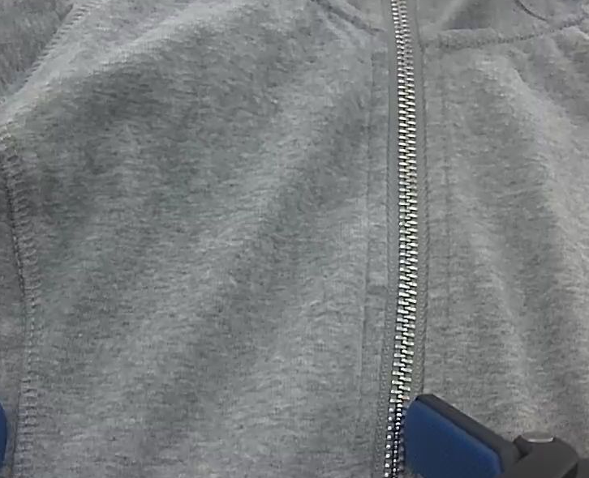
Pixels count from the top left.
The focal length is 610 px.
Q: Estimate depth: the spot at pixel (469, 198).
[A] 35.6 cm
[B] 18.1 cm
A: B
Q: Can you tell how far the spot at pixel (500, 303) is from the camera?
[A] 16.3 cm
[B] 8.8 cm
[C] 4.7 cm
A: A
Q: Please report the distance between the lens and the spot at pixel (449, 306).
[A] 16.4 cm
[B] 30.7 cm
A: A
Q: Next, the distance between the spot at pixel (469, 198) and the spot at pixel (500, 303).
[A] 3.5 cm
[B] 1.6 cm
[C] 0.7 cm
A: A
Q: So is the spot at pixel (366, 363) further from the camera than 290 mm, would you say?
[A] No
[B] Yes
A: A
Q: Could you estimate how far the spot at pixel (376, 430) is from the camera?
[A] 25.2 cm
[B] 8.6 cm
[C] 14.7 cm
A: C
